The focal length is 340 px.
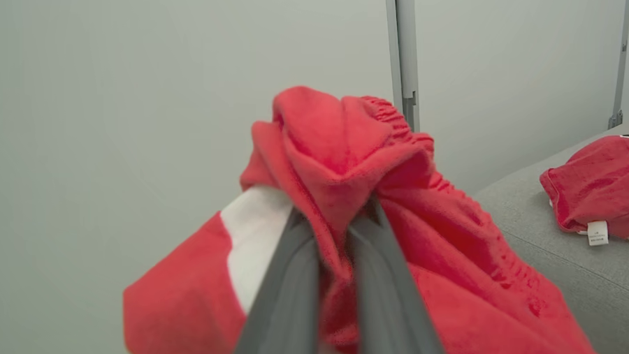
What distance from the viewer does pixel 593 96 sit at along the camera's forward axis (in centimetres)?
116.7

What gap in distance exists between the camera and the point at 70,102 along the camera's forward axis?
506 mm

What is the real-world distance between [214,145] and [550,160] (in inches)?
26.67

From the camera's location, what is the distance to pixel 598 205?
0.410m

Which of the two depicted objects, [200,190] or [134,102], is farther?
[200,190]

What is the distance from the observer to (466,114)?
887 millimetres

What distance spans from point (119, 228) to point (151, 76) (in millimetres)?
253

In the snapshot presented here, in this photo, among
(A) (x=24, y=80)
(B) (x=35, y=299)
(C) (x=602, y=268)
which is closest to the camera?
(C) (x=602, y=268)

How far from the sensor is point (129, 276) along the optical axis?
61.9 cm

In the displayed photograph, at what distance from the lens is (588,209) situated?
1.382 ft

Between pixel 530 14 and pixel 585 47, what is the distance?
357mm

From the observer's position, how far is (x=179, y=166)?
23.61 inches

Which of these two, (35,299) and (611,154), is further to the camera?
(35,299)

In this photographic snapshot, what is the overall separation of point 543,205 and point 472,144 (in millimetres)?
445

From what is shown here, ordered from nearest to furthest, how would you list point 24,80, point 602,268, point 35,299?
point 602,268 → point 24,80 → point 35,299

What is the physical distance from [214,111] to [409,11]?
0.470m

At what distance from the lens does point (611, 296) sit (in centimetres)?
37.9

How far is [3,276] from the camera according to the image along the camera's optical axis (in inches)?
21.02

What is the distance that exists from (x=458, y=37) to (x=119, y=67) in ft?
2.384

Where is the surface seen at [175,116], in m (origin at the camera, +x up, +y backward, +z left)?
(0.101, -0.573, 0.226)

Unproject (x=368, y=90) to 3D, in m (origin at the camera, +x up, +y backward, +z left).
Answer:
(0.188, -0.722, -0.118)

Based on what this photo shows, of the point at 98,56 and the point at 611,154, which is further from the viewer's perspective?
the point at 98,56

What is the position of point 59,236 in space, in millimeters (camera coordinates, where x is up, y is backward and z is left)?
(-90, -552, 387)
